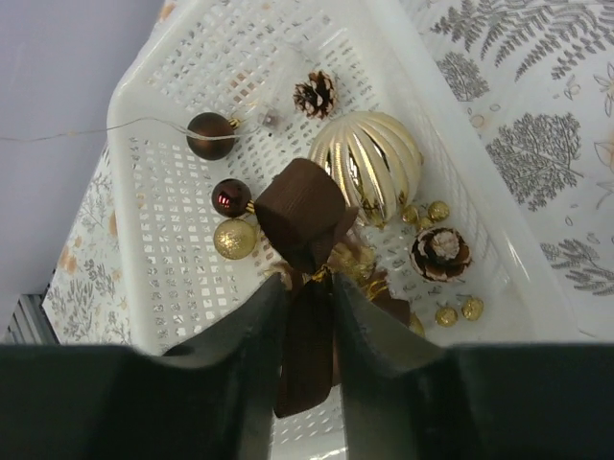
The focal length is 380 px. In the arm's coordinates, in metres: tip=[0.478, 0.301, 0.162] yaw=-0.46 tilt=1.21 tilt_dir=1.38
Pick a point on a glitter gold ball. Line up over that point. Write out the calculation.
Glitter gold ball: at (235, 239)
Where the gripper would land: (306, 282)
Gap right in the picture ≈ -0.152 m
Gap up in the picture ≈ 0.061 m
Picture right, in the arm's axes = (cos(yaw), sin(yaw)) = (cos(-0.46), sin(-0.46)) = (0.896, -0.444)
Picture up, in the arm's axes = (-sin(yaw), cos(yaw)) = (0.444, 0.896)
Move = gap right × picture right + gap up × picture up = -0.152 × (0.896, -0.444) + 0.061 × (0.444, 0.896) = (-0.109, 0.122) m
New position = tip + move = (0.478, 0.301) + (-0.109, 0.122) = (0.369, 0.423) m
Distance to move = √((-0.109)² + 0.122²) = 0.164 m
Lined up already (within 0.02 m)? 0.164 ≥ 0.02, so no
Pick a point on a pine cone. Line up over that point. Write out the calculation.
Pine cone: at (317, 95)
Where the gripper would land: (306, 282)
Gap right in the picture ≈ -0.062 m, ignoring height (the point only appears right of the landing spot because of the viewpoint)
Gap up in the picture ≈ 0.167 m
Picture right, in the arm's axes = (cos(yaw), sin(yaw)) = (cos(-0.46), sin(-0.46)) = (0.896, -0.444)
Picture up, in the arm's axes = (-sin(yaw), cos(yaw)) = (0.444, 0.896)
Move = gap right × picture right + gap up × picture up = -0.062 × (0.896, -0.444) + 0.167 × (0.444, 0.896) = (0.019, 0.177) m
New position = tip + move = (0.478, 0.301) + (0.019, 0.177) = (0.497, 0.478) m
Distance to move = √(0.019² + 0.177²) = 0.178 m
Lined up already (within 0.02 m)? 0.178 ≥ 0.02, so no
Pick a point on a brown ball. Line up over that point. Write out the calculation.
Brown ball: at (212, 125)
Where the gripper would land: (306, 282)
Gap right in the picture ≈ -0.176 m
Gap up in the picture ≈ 0.175 m
Picture right, in the arm's axes = (cos(yaw), sin(yaw)) = (cos(-0.46), sin(-0.46)) = (0.896, -0.444)
Picture up, in the arm's axes = (-sin(yaw), cos(yaw)) = (0.444, 0.896)
Move = gap right × picture right + gap up × picture up = -0.176 × (0.896, -0.444) + 0.175 × (0.444, 0.896) = (-0.080, 0.235) m
New position = tip + move = (0.478, 0.301) + (-0.080, 0.235) = (0.398, 0.536) m
Distance to move = √((-0.080)² + 0.235²) = 0.248 m
Lined up already (within 0.02 m)? 0.248 ≥ 0.02, so no
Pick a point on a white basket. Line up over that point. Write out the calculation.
White basket: at (209, 61)
Where the gripper would land: (306, 282)
Gap right in the picture ≈ -0.158 m
Gap up in the picture ≈ 0.223 m
Picture right, in the arm's axes = (cos(yaw), sin(yaw)) = (cos(-0.46), sin(-0.46)) = (0.896, -0.444)
Picture up, in the arm's axes = (-sin(yaw), cos(yaw)) = (0.444, 0.896)
Move = gap right × picture right + gap up × picture up = -0.158 × (0.896, -0.444) + 0.223 × (0.444, 0.896) = (-0.043, 0.270) m
New position = tip + move = (0.478, 0.301) + (-0.043, 0.270) = (0.435, 0.571) m
Distance to move = √((-0.043)² + 0.270²) = 0.273 m
Lined up already (within 0.02 m)? 0.273 ≥ 0.02, so no
